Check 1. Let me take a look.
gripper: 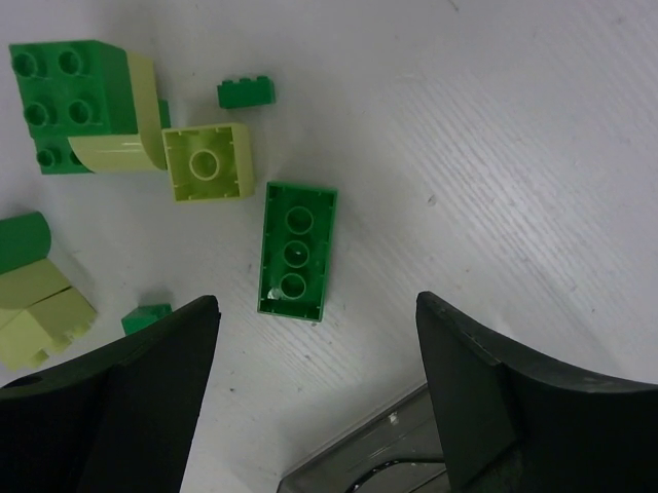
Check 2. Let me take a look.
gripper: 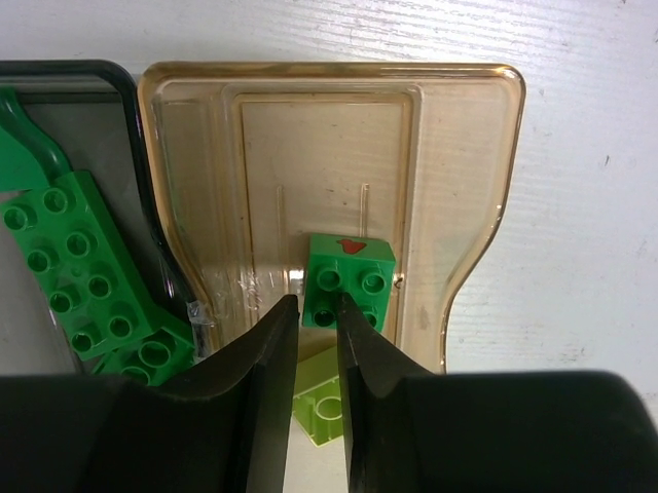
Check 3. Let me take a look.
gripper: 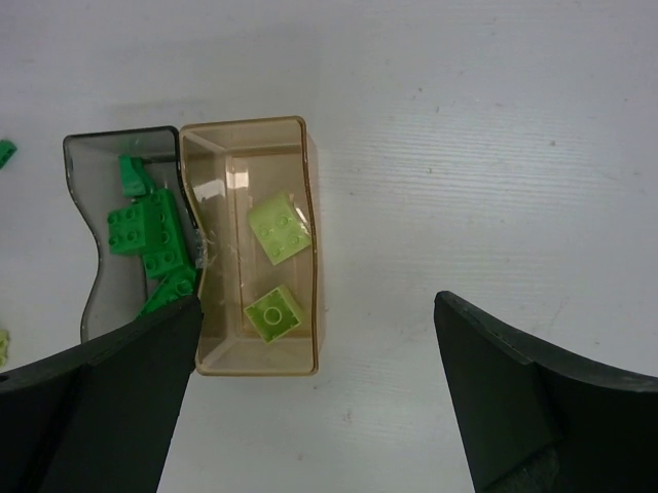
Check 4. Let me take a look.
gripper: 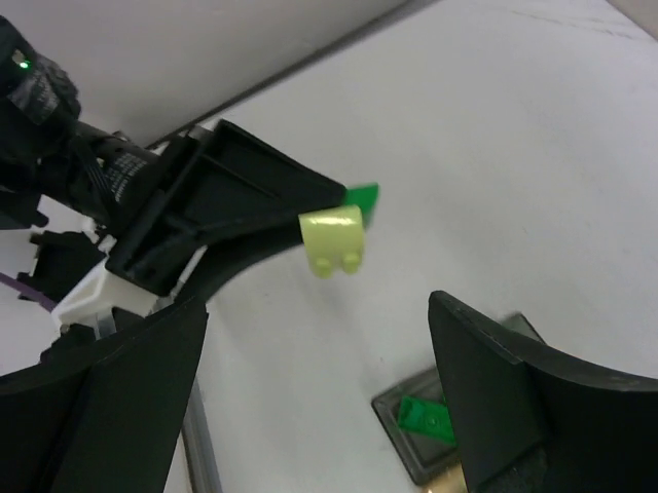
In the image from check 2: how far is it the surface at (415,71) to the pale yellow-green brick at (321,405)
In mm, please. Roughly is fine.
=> 134 millimeters.
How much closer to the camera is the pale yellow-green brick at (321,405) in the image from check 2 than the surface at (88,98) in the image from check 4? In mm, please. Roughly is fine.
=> 478 millimeters.
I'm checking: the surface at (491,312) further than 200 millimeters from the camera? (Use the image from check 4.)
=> Yep.
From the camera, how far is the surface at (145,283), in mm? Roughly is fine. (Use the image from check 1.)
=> 211 millimeters.
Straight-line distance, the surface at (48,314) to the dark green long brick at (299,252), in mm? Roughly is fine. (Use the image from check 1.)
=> 125 millimeters.
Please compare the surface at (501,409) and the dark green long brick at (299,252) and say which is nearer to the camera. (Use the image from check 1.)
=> The surface at (501,409).
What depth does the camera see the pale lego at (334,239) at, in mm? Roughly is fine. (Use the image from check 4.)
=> 213 millimeters.
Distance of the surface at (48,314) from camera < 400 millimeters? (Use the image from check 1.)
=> Yep.
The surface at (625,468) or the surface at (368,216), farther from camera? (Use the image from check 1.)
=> The surface at (368,216).
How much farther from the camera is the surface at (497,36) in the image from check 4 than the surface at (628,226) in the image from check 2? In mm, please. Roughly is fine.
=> 404 millimeters.
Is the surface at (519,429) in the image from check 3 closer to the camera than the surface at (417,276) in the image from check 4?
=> Yep.
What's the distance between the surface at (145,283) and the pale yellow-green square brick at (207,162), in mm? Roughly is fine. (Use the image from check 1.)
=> 81 millimeters.
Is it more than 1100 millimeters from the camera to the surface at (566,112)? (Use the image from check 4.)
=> Nope.
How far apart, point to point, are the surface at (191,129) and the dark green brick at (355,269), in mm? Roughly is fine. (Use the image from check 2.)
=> 76 millimeters.
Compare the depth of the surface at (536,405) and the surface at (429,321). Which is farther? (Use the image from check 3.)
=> The surface at (429,321).
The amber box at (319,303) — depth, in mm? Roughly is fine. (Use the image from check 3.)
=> 312 millimeters.
